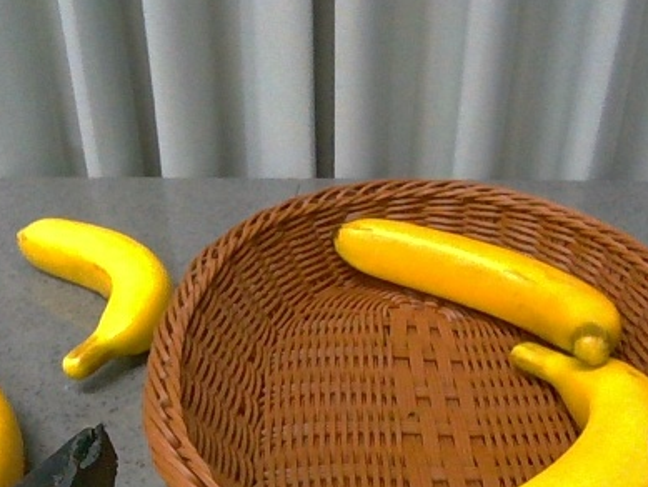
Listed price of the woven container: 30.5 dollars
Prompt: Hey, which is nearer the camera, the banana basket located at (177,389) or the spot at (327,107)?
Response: The banana basket located at (177,389) is closer to the camera.

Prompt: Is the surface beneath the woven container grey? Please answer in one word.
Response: Yes

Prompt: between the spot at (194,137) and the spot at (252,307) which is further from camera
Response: It's the spot at (194,137).

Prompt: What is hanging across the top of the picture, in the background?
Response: A pale grey curtain

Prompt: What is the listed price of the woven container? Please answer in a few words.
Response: 30.5 dollars

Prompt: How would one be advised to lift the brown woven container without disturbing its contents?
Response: Hold the rim and keep it level

